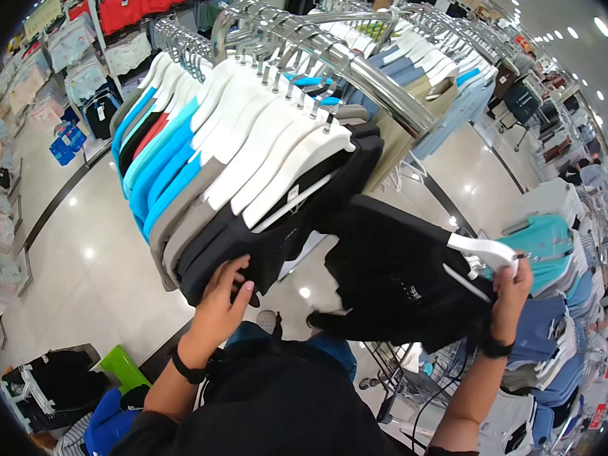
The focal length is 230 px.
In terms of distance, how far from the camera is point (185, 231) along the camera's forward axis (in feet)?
0.880

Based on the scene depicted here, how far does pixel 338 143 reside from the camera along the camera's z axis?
0.259 m

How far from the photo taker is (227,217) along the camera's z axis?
269mm

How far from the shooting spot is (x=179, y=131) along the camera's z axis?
0.910 ft

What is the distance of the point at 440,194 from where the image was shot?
1.817m

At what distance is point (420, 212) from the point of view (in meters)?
1.756

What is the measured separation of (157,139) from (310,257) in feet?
4.183

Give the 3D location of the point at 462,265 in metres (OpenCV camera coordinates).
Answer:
(0.269, 0.064, 0.328)

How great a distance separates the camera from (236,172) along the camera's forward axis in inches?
10.71

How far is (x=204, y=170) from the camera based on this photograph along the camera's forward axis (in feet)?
0.896

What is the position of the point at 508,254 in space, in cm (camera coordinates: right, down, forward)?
(27.0, 3.7, 21.9)

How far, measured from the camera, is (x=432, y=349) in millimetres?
552

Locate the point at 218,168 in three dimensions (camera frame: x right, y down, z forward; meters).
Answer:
(-0.108, -0.074, 0.273)

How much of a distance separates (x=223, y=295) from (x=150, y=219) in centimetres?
15.2
